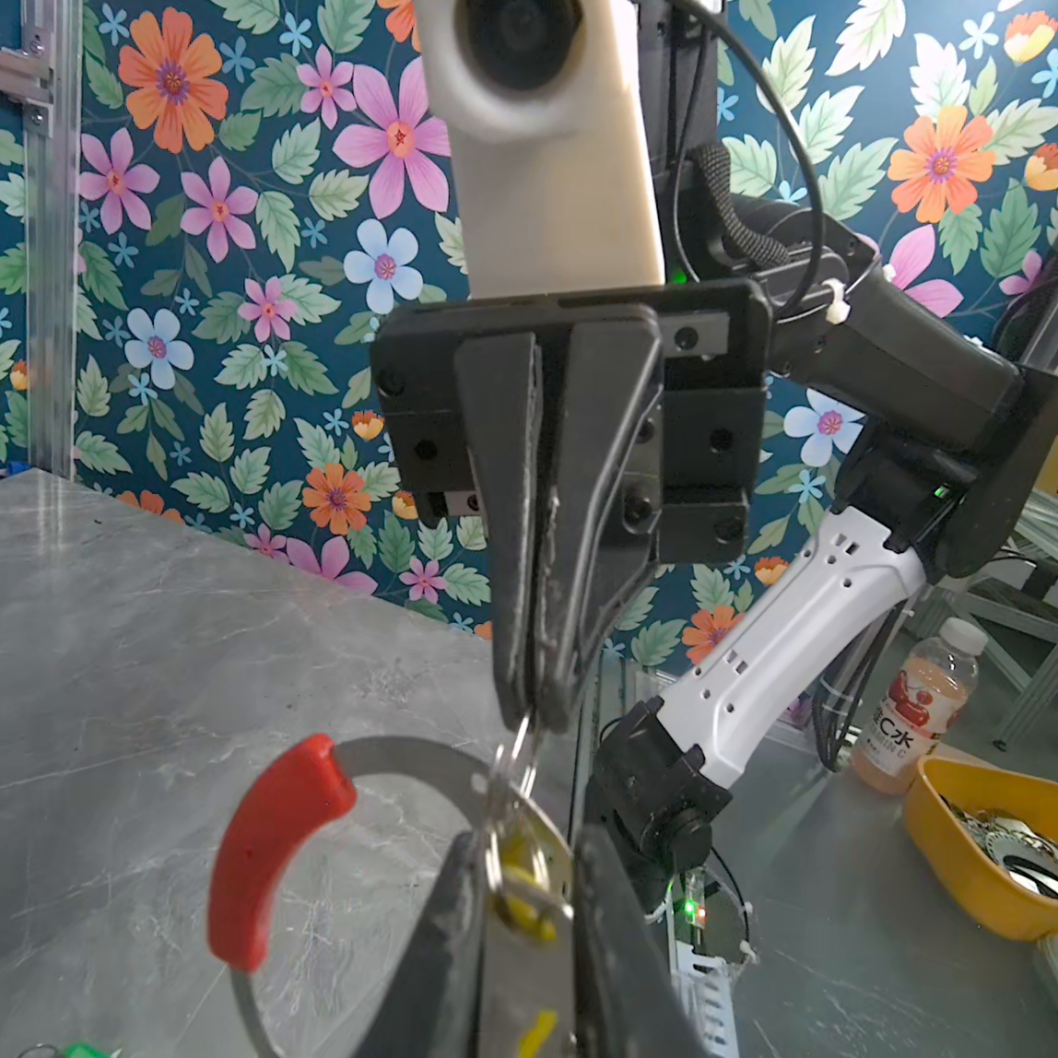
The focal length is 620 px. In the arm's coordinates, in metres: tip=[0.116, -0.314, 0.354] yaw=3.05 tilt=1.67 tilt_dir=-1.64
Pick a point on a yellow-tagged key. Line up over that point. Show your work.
Yellow-tagged key: pixel (526, 886)
Spot straight below the gripper: below the image
Error right in the image ≈ -0.001 m
Error up in the image ≈ -0.007 m (measured parallel to the ground, though from here the point appears above the landing spot)
Image right, in the arm's axes = (cos(yaw), sin(yaw)) = (cos(3.05), sin(3.05)) = (-0.996, 0.091)
Image up, in the arm's axes = (-sin(yaw), cos(yaw)) = (-0.091, -0.996)
Move = error right × image right + error up × image up = -0.001 × (-0.996, 0.091) + (-0.007) × (-0.091, -0.996) = (0.002, 0.007) m
Target = tip + move = (0.116, -0.314) + (0.002, 0.007) = (0.118, -0.307) m
Distance to move = √(0.002² + 0.007²) = 0.007 m
Lined up already (within 0.02 m)? 0.007 < 0.02, so yes
